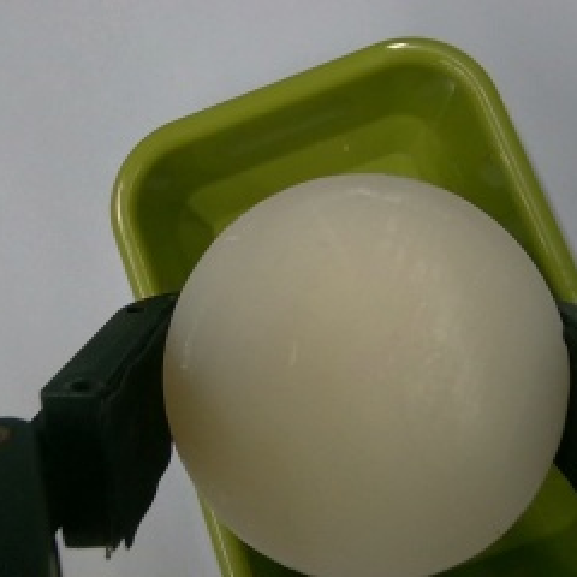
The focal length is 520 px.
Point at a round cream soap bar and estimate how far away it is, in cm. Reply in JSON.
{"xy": [369, 357], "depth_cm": 7.0}
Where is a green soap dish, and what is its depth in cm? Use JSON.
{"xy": [393, 111], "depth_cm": 13.3}
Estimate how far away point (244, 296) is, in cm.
7.5
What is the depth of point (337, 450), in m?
0.07
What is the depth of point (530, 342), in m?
0.07
